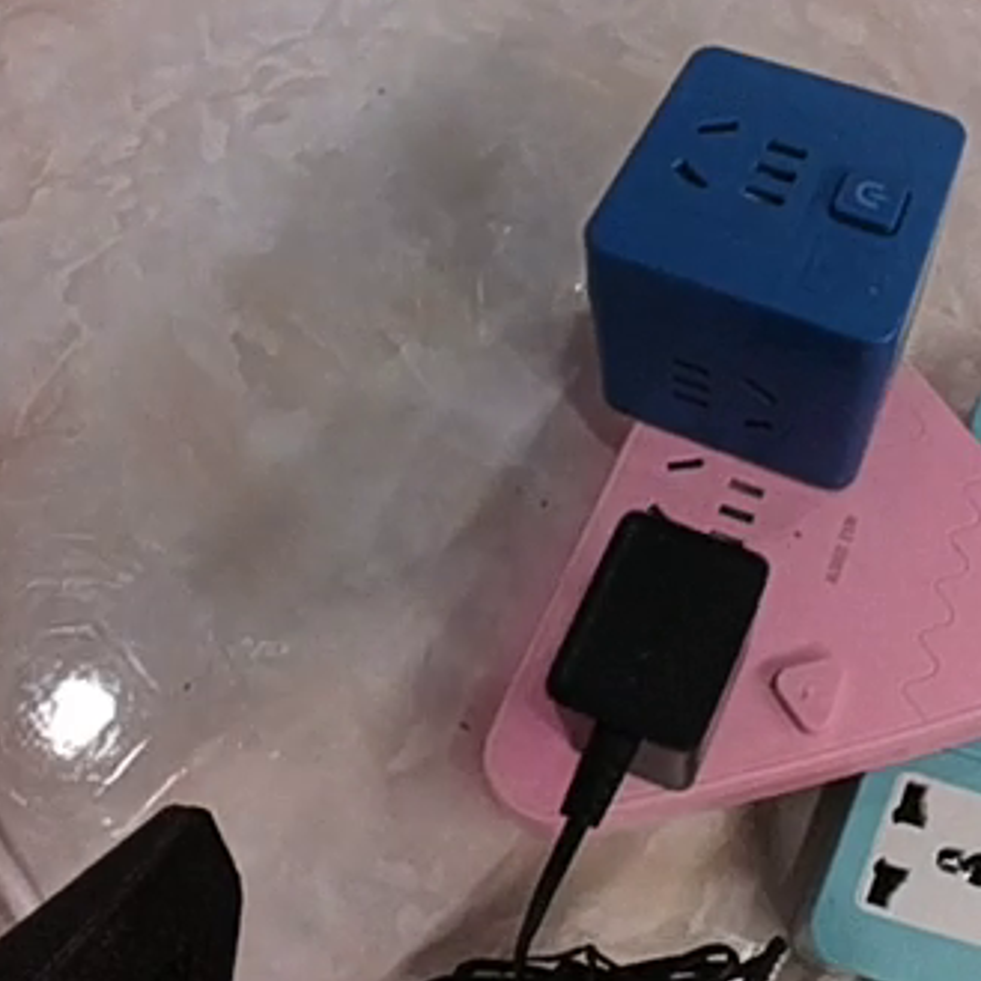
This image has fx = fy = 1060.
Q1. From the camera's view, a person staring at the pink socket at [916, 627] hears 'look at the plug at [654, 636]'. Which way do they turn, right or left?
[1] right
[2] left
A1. [2]

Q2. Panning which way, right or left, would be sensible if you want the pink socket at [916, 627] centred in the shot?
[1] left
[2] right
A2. [2]

